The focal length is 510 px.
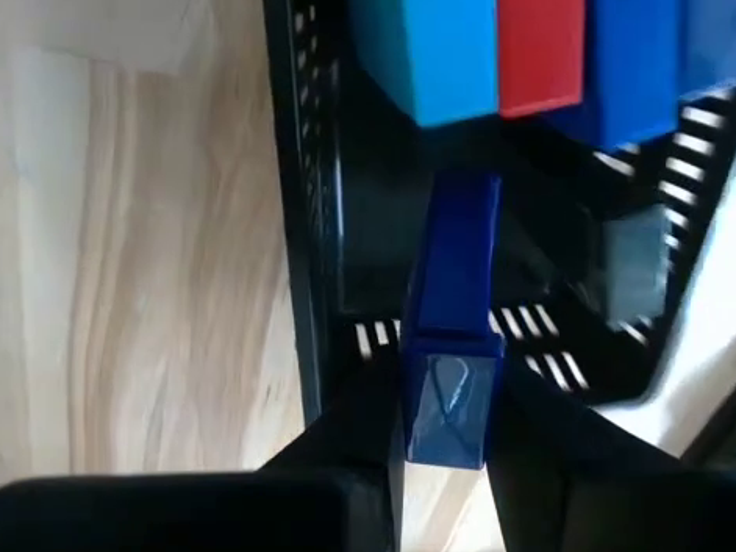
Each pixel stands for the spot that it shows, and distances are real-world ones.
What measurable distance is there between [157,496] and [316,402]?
0.312 ft

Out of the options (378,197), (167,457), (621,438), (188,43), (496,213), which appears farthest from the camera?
(167,457)

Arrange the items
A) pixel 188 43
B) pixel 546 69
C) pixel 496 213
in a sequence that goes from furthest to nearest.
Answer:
pixel 188 43 > pixel 496 213 > pixel 546 69

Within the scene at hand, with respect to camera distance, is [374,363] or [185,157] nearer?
[374,363]

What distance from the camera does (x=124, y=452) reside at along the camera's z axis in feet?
0.672

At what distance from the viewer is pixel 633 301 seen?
0.121m

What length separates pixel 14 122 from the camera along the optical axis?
138 mm

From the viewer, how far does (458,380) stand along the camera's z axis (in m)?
0.082

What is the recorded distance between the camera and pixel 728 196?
121 millimetres

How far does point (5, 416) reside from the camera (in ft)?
0.611

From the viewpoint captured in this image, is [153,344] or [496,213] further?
[153,344]

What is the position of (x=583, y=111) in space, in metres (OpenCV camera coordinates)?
(0.043, -0.033, 0.098)

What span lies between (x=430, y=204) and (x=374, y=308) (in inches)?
3.14

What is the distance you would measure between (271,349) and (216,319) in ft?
0.077

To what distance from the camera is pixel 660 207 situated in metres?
0.107

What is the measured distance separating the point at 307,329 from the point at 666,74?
0.090 m

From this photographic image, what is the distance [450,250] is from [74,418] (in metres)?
0.165

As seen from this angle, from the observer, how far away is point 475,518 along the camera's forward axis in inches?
10.77

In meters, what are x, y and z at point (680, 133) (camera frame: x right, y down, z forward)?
(0.080, -0.037, 0.124)

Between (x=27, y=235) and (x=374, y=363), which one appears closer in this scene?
(x=374, y=363)

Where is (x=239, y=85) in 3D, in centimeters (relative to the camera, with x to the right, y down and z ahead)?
(-3.5, -5.3, 14.2)

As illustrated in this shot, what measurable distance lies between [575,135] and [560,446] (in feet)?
0.226

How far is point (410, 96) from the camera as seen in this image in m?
0.089
